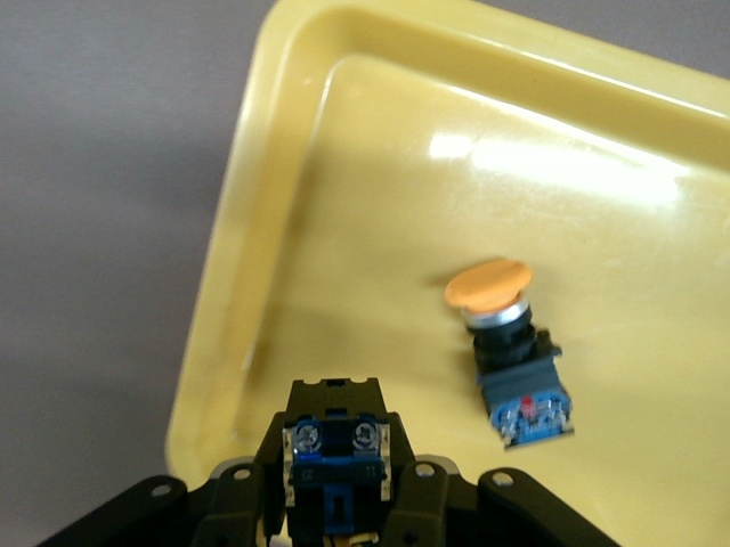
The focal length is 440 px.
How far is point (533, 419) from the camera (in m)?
0.19
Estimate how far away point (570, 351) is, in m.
0.21
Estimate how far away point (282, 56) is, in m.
0.17
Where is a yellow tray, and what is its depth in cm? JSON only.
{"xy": [422, 139], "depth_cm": 19.7}
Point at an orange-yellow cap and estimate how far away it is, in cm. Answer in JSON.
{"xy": [485, 290], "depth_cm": 18.4}
